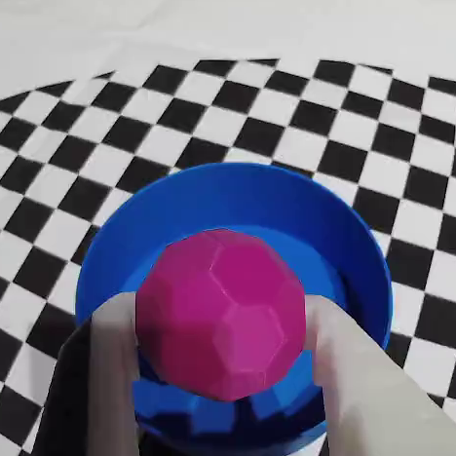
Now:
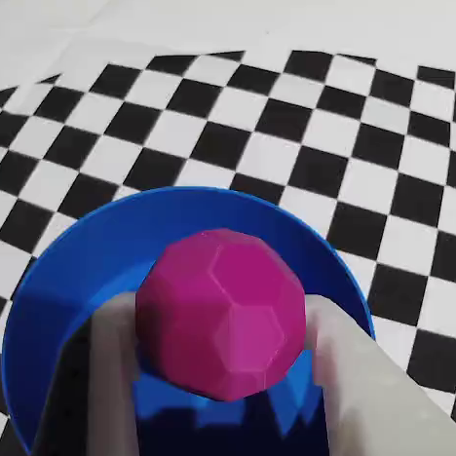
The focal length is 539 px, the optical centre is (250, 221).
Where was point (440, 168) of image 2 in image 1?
[446, 162]
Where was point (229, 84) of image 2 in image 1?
[266, 86]
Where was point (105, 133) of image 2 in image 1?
[157, 123]
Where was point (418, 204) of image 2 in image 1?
[426, 191]
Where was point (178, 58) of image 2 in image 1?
[221, 63]
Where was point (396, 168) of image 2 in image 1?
[408, 160]
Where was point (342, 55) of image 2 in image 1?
[363, 65]
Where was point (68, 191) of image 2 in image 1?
[125, 170]
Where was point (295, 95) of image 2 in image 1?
[323, 98]
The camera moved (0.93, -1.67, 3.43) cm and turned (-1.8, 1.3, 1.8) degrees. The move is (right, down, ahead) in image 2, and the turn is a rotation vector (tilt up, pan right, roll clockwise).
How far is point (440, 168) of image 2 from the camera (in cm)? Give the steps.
Same point in image 1: (446, 162)
Lens distortion: too large to triangulate
Depth by eye: about 20.8 cm
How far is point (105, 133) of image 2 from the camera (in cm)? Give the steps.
Same point in image 1: (157, 123)
Lens distortion: too large to triangulate
Depth by eye: about 22.1 cm
